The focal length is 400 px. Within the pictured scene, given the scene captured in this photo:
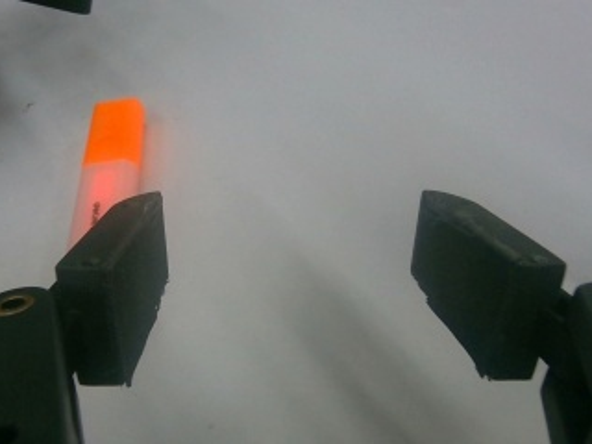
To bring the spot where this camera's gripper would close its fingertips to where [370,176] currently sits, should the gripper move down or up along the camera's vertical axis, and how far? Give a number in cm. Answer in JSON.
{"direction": "up", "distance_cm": 2.6}

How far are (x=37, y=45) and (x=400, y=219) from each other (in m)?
0.248

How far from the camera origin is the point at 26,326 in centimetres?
5.9

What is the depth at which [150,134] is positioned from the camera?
195 mm

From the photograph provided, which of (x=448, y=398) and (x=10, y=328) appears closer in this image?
(x=10, y=328)

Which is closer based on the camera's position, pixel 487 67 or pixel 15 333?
pixel 15 333

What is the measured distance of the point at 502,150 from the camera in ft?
0.589

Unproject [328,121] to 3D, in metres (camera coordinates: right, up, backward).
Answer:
(0.015, 0.048, -0.194)

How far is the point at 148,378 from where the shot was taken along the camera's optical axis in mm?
134

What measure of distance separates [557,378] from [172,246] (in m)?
0.131

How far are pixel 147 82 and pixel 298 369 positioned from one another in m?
0.172

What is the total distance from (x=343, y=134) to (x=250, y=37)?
0.303ft

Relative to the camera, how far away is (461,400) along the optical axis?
0.128m

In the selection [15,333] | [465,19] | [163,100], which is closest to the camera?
[15,333]

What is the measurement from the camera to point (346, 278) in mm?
151

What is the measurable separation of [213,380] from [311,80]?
0.499 feet

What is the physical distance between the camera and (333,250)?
0.516 feet

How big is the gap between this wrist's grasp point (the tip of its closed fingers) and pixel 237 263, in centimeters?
4.9

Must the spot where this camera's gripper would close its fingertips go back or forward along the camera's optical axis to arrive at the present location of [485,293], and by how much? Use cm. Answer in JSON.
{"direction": "back", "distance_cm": 3.3}

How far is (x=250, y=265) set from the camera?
15.5 cm

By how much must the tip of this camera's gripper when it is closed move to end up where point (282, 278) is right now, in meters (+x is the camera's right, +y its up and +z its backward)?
(-0.005, -0.015, -0.039)

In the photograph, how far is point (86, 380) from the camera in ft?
0.225

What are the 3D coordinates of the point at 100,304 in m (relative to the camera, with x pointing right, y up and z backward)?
(-0.033, -0.014, -0.066)

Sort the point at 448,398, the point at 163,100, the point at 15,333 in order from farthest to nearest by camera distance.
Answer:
the point at 163,100
the point at 448,398
the point at 15,333

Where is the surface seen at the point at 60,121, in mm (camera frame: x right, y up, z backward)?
(-125, 54, -203)

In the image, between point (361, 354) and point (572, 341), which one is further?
point (361, 354)

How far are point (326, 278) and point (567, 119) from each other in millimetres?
132
